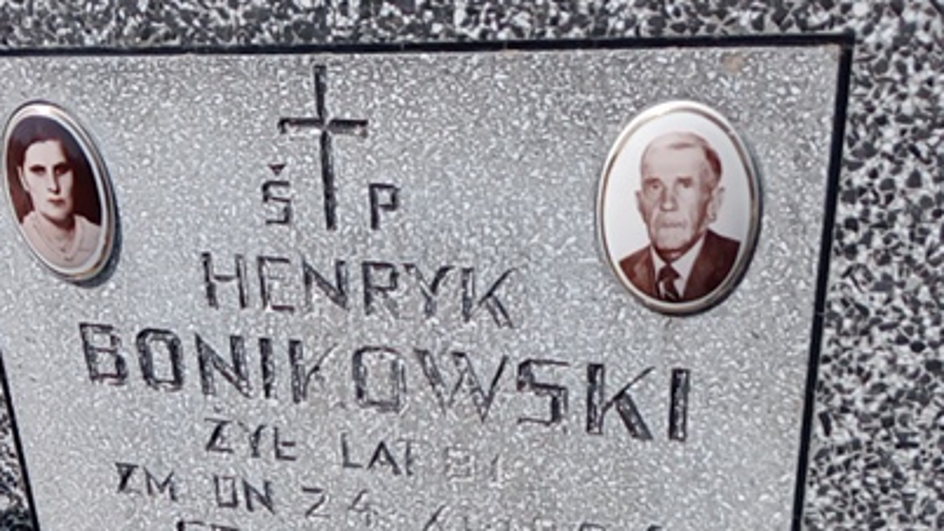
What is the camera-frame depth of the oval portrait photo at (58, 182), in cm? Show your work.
Opposite edges: (30, 104), (89, 282)
True size parallel to the image plane ≈ 11.4 cm
Size in the image = sqrt((89 - 30)^2 + (282 - 104)^2) = 188 px
Focal length ≈ 1220 px
Depth = focal length * true size / size in the image = 1220 * 11.4 / 188 = 74.0 cm
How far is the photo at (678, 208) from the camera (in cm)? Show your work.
Opposite edges: (678, 100), (678, 315)
True size parallel to the image plane ≈ 10.7 cm
Size in the image = 315 - 100 = 215 px
Depth = focal length * true size / size in the image = 1220 * 10.7 / 215 = 60.7 cm
